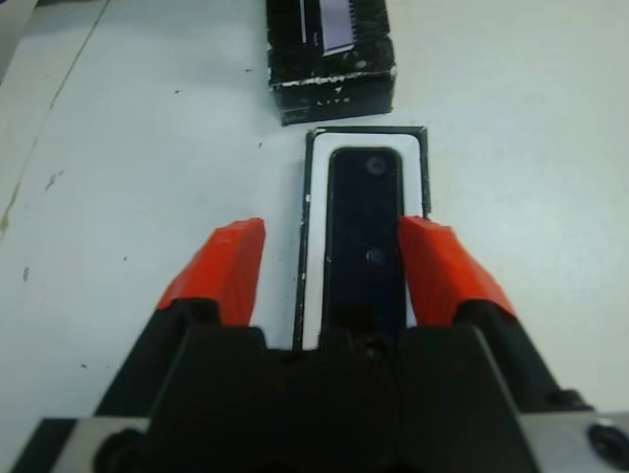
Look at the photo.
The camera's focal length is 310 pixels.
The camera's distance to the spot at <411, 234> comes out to 104 millimetres.
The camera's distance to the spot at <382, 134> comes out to 125 millimetres.
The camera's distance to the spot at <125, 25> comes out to 191 millimetres.
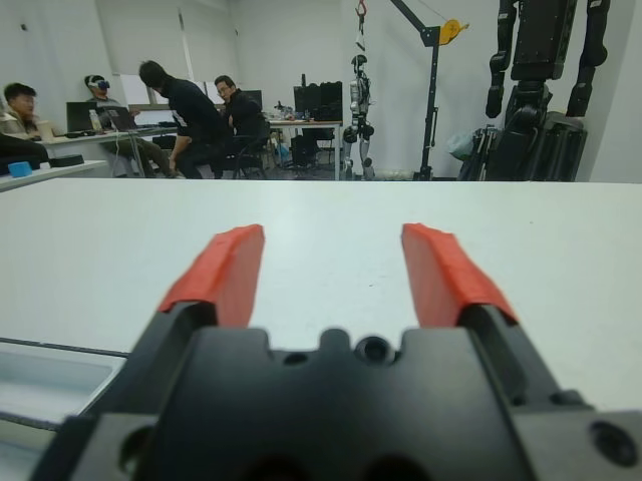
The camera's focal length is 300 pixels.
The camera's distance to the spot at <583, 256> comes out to 307 millimetres.
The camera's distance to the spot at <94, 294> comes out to 266 millimetres.
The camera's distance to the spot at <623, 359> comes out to 178 millimetres.
